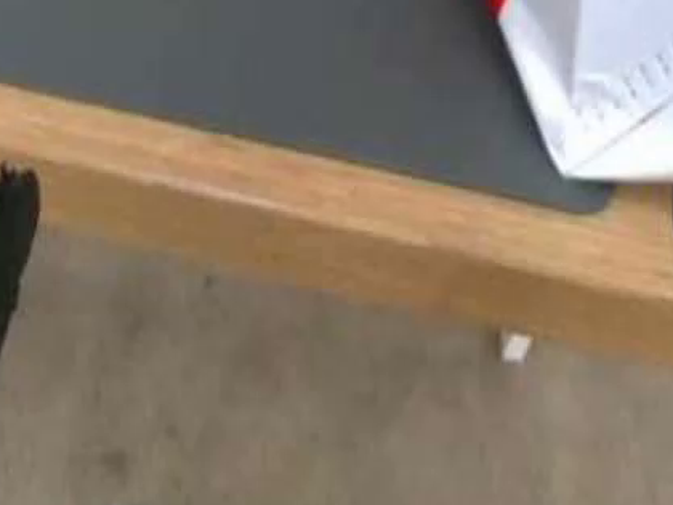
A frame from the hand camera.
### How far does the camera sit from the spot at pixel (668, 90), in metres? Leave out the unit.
0.226

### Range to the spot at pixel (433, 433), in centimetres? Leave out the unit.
116.4

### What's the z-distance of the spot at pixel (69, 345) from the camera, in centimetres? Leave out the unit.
111.0

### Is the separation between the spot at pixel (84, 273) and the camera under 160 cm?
yes

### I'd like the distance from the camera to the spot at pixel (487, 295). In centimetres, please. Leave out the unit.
24.1

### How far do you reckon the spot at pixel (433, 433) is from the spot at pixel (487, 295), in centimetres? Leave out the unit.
94.7

